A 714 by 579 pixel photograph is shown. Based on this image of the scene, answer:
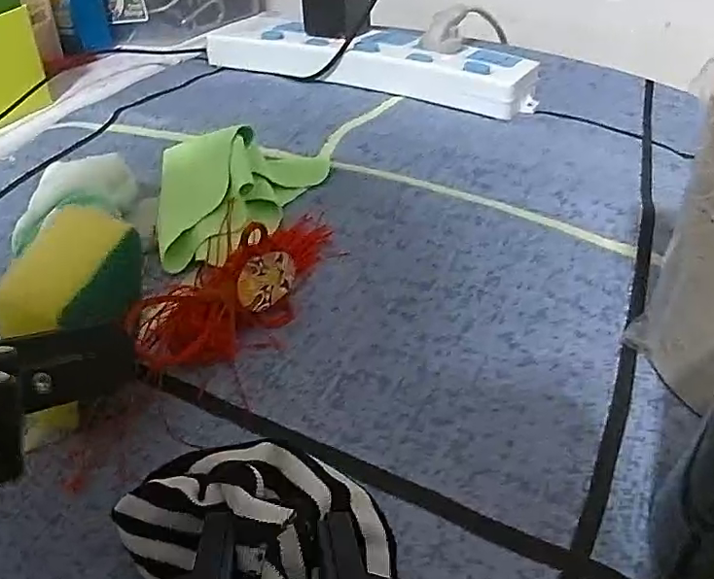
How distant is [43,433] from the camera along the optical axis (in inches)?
6.96

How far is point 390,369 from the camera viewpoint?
200 millimetres

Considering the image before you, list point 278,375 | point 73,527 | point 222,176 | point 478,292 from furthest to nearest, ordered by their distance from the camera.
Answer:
point 222,176 > point 478,292 > point 278,375 > point 73,527

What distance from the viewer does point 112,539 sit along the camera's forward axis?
0.147 meters

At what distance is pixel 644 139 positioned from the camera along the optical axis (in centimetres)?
36.5

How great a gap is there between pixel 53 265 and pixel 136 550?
85mm

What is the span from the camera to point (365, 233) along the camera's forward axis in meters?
0.263

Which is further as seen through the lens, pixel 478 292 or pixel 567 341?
pixel 478 292

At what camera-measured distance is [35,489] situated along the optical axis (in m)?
0.159

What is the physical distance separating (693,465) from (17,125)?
49.9cm

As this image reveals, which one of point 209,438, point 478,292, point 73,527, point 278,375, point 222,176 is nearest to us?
point 73,527

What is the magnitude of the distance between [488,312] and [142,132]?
25.5 centimetres

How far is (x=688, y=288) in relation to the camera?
0.175m

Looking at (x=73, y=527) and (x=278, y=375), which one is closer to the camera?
(x=73, y=527)

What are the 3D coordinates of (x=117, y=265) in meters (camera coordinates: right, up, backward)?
(-0.072, 0.009, -0.171)

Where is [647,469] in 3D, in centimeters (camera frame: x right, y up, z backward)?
(9.4, -5.3, -16.8)

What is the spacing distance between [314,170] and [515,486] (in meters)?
0.192

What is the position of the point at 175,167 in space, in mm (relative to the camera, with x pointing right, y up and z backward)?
(-87, 62, -281)

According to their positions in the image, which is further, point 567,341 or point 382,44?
point 382,44

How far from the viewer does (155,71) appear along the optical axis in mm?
496

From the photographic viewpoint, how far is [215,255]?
0.790ft

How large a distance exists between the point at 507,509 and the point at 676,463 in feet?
0.189

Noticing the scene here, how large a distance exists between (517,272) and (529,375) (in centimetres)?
5.7
